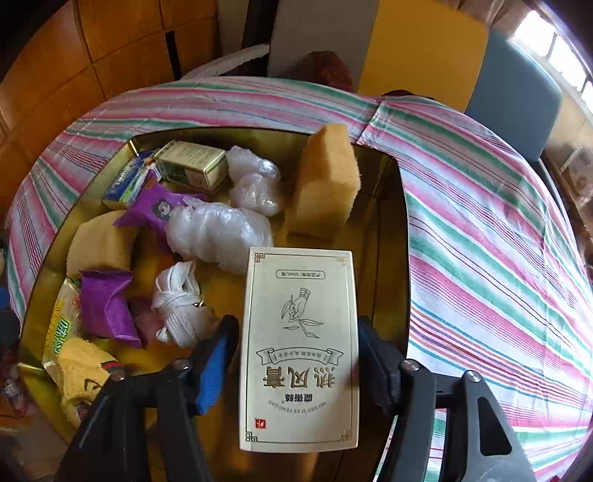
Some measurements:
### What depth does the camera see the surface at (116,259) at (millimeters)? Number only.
135

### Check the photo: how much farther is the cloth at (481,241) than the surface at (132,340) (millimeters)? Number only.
67

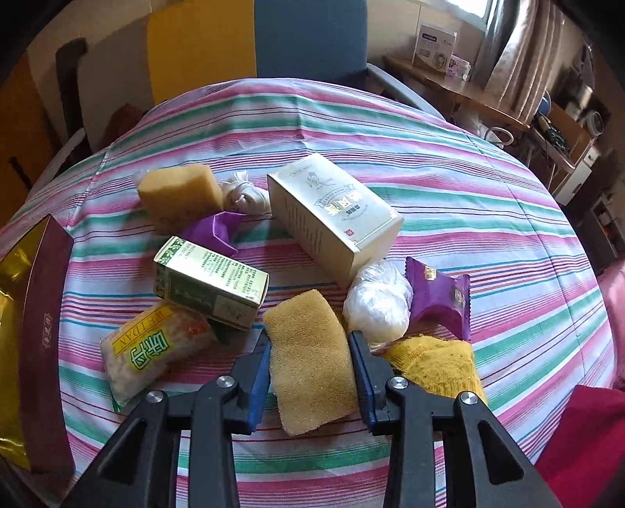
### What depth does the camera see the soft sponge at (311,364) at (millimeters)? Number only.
96

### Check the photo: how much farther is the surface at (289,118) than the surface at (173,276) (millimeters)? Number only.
149

